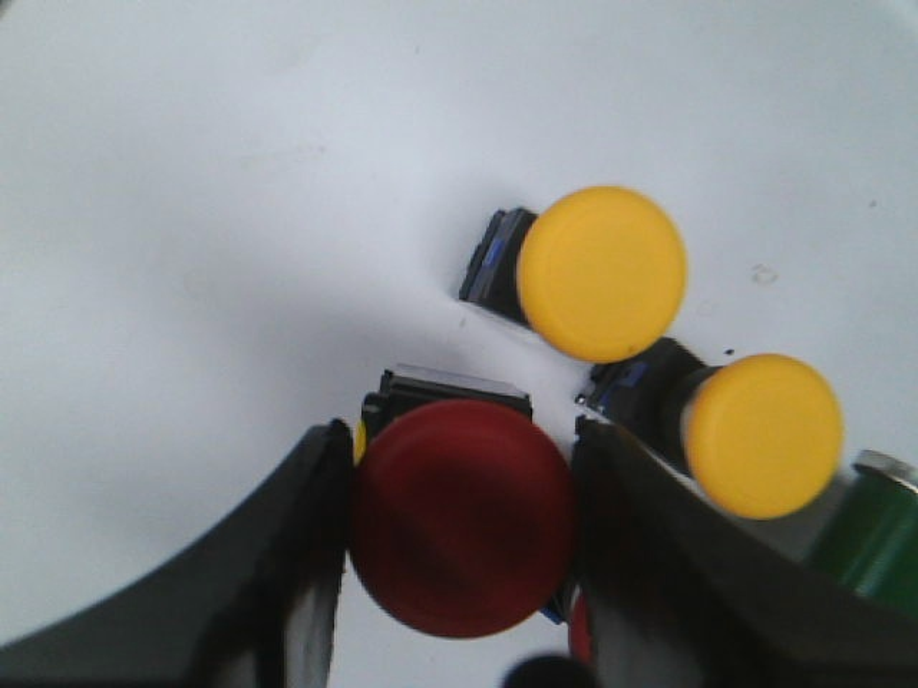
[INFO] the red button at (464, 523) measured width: 3.6 cm
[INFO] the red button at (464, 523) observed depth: 11.2 cm
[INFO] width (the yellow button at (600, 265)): 3.8 cm
